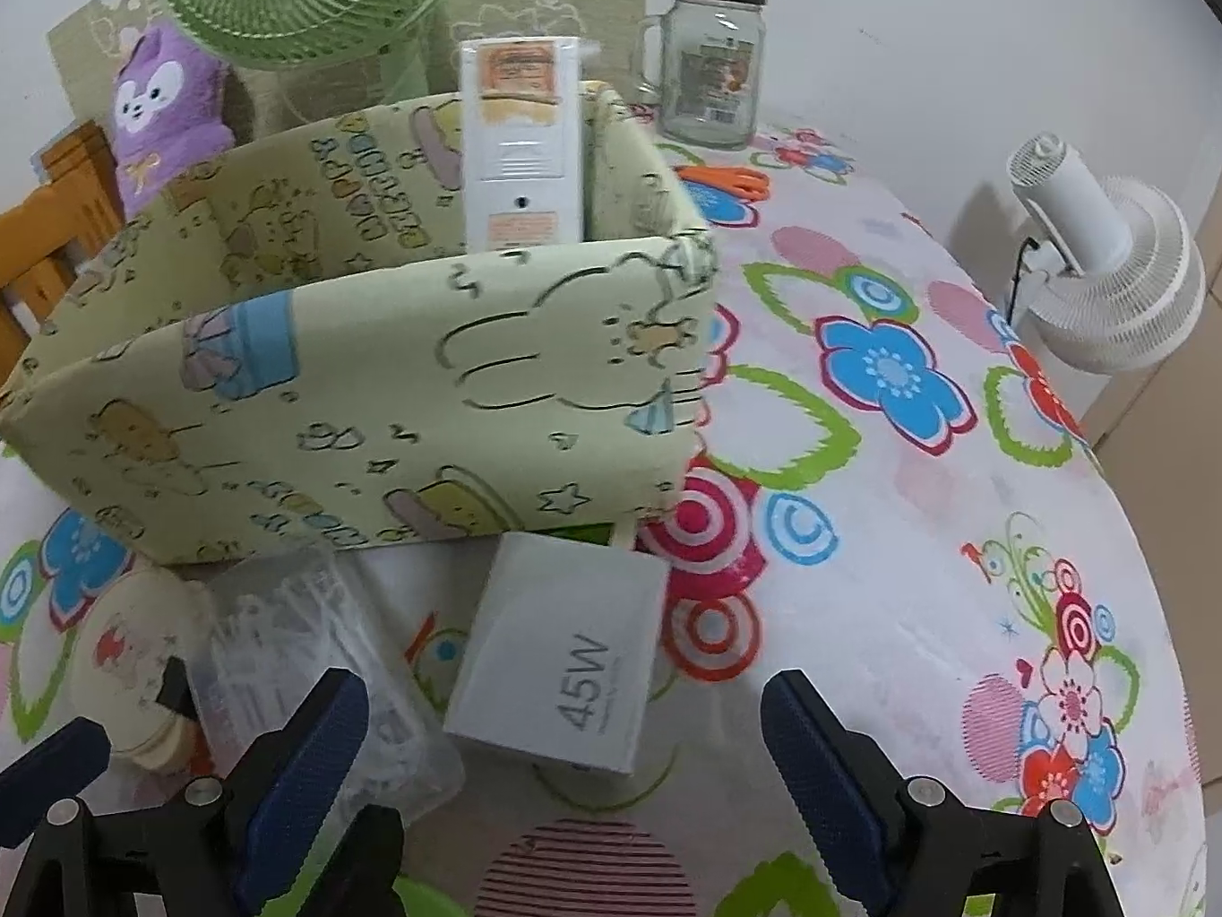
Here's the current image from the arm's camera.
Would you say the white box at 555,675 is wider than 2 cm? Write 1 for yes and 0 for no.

1

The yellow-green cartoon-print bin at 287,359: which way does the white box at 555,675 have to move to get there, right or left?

left

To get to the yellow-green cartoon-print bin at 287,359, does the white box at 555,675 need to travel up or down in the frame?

up

